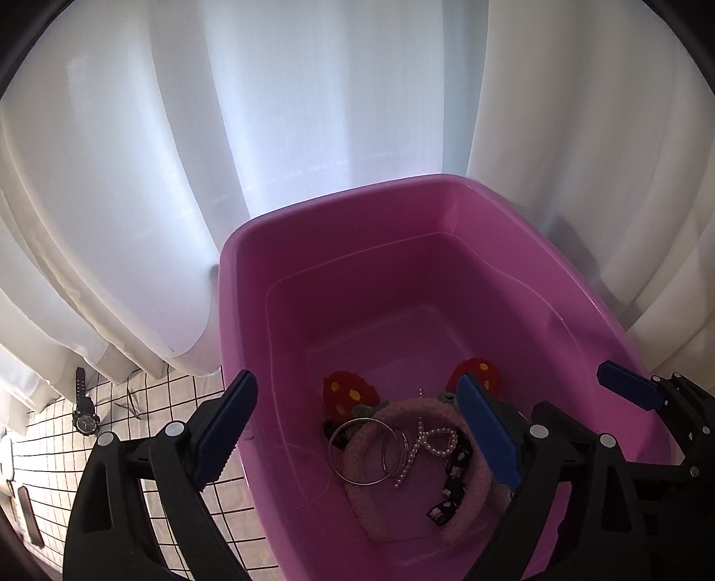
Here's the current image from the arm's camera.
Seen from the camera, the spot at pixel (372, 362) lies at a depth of 33.3cm.
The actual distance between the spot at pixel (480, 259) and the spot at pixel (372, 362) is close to 17.6cm.
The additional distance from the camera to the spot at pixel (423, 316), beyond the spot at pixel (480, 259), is 10.1cm.
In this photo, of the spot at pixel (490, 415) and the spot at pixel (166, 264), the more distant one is the spot at pixel (166, 264).
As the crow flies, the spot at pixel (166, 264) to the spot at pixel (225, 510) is 28.2cm.
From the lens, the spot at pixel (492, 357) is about 29.3cm away.
